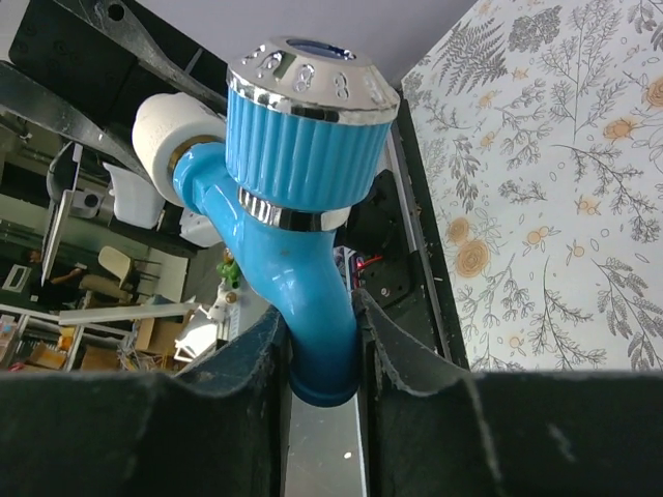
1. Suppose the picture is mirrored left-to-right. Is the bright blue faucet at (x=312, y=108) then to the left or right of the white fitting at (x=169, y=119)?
Left.
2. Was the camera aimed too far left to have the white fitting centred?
No.
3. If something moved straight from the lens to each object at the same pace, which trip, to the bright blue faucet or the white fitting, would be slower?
The white fitting.
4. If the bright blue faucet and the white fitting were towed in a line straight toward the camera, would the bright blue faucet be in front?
Yes.
